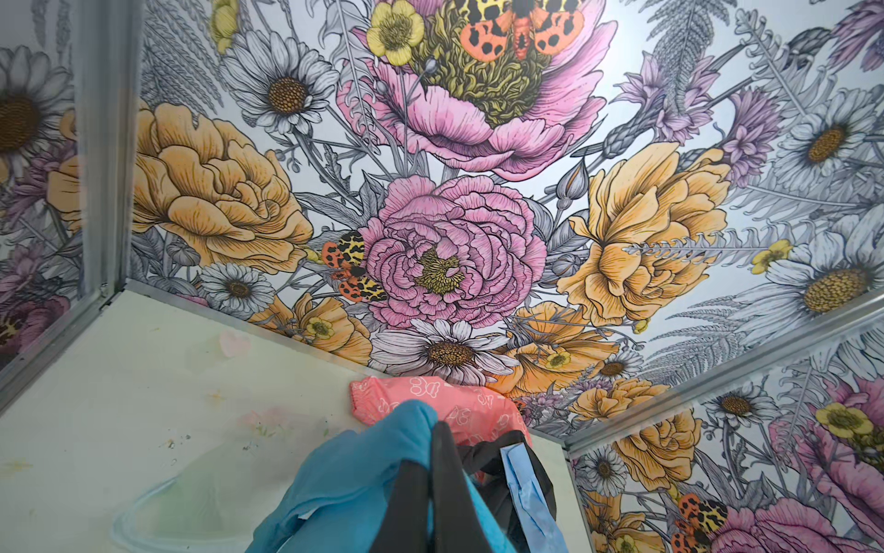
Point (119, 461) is 0.0 centimetres above the table.
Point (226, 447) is 0.0 centimetres above the table.
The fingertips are 51.0 centimetres off the table.
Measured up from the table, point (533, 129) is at 56.4 centimetres.
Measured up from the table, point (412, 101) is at 50.1 centimetres.
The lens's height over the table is 59.3 centimetres.
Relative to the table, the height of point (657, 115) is 66.7 centimetres.
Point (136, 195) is 16.6 centimetres above the table.
